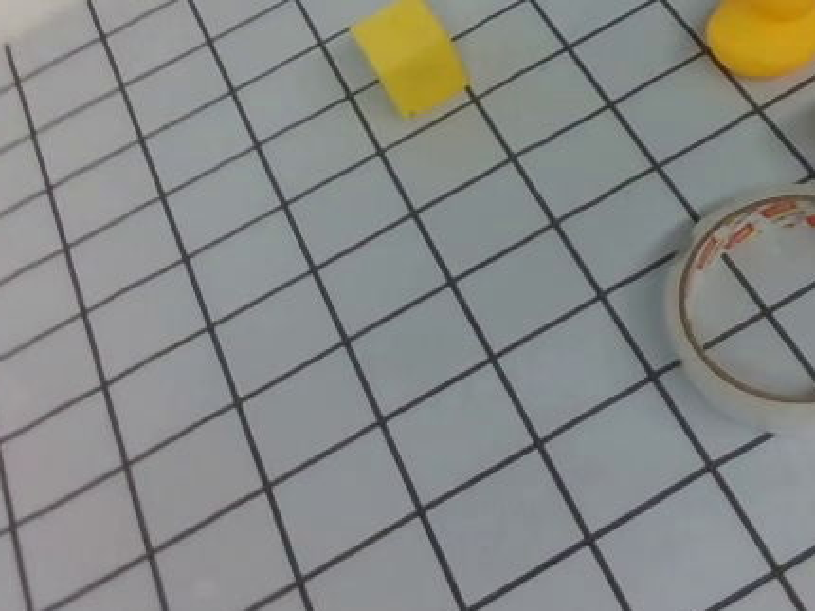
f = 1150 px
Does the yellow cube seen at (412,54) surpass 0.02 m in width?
Yes.
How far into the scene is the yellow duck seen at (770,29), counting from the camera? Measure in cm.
Looks like 47.6 cm.
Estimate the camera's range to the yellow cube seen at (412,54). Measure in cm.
Estimated at 49.9 cm.
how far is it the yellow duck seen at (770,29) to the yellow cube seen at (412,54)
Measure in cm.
They're about 15.2 cm apart.
